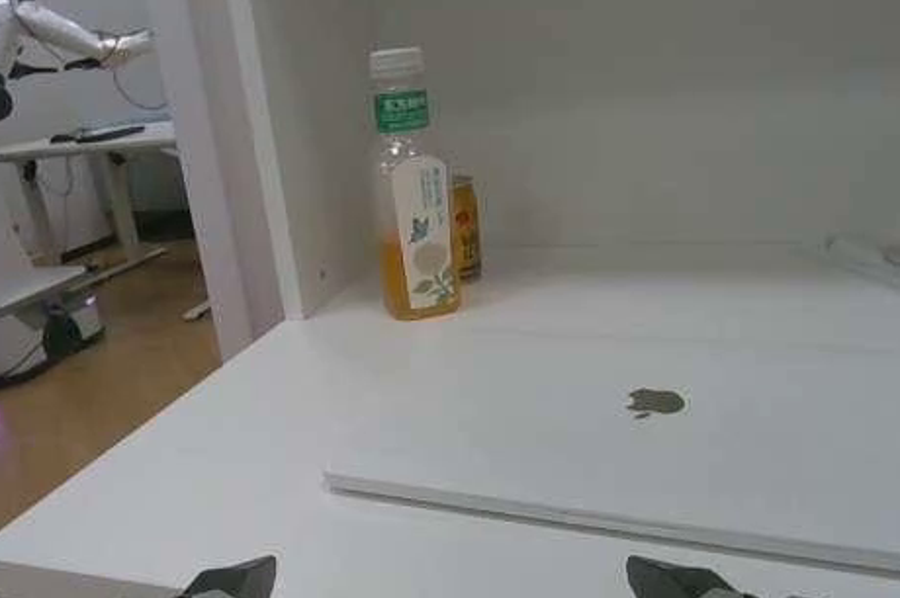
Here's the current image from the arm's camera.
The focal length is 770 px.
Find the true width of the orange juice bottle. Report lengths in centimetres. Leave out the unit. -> 5.7
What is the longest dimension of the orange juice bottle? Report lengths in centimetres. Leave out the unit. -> 20.0
